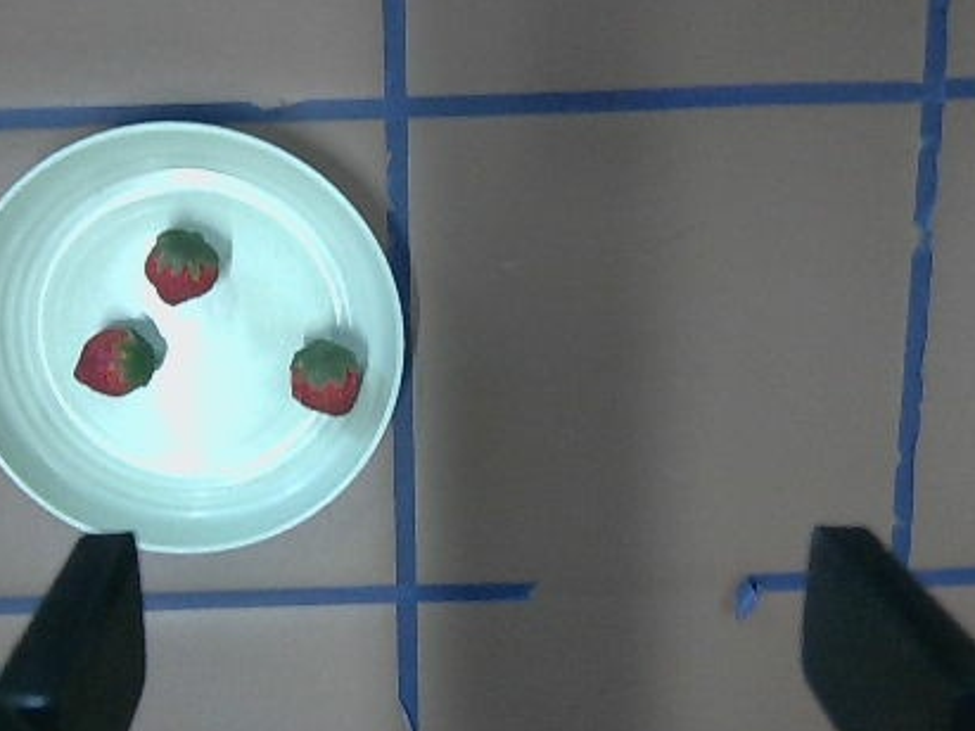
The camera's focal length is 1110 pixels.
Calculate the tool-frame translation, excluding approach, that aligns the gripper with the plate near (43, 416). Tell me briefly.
It's 17.9cm left and 9.0cm down in the gripper's frame.
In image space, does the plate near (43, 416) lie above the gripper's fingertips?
Yes.
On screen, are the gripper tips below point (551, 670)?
No.
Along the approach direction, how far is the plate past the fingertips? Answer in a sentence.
In the gripper's forward direction, the gap from the tips to the plate measures 33.7cm.
